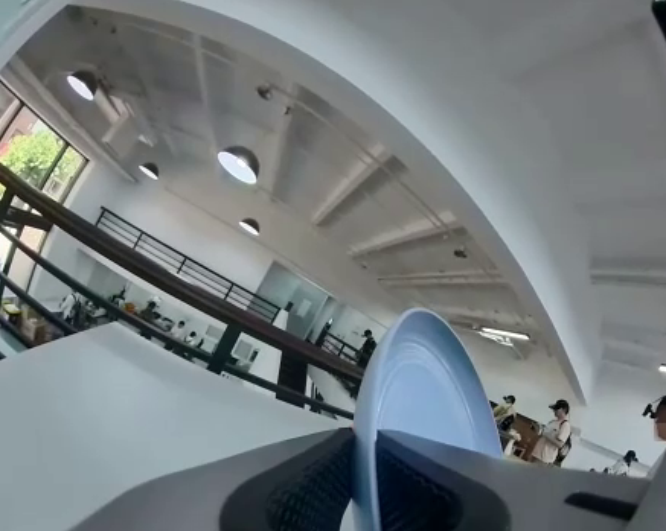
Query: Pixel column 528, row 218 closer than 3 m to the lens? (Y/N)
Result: Y
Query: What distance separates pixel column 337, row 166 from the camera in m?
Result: 4.3 m
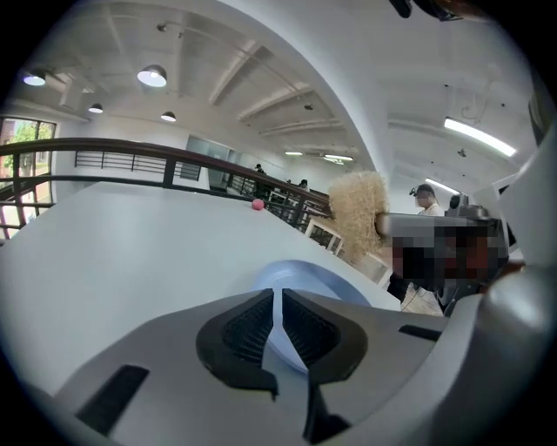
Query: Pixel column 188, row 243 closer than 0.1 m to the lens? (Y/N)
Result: N
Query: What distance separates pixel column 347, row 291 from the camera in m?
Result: 0.3 m
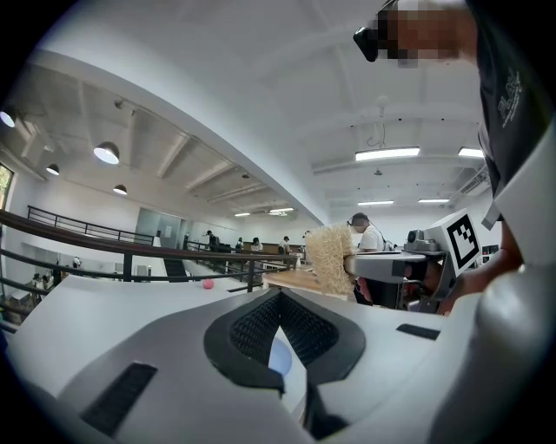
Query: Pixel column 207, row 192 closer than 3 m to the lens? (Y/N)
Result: N
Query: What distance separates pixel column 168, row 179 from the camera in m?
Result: 5.0 m
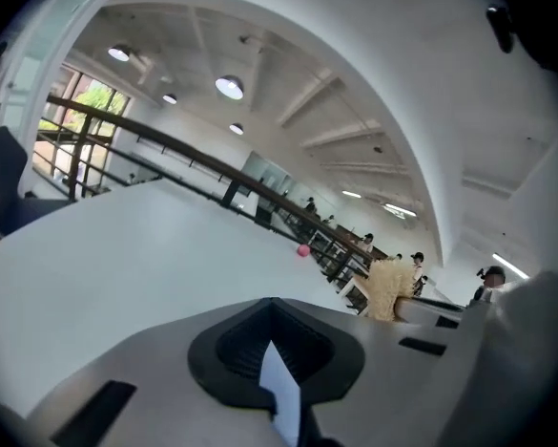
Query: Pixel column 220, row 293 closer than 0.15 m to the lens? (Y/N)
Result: N
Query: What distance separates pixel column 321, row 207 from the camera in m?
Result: 6.9 m
